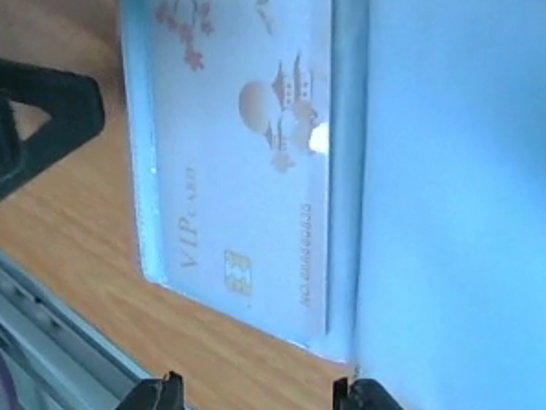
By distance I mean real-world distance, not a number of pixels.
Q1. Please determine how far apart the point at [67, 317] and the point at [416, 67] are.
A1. roughly 23.4 cm

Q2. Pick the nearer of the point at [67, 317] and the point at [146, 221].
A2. The point at [146, 221], I think.

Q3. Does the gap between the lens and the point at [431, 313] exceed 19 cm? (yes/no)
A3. no

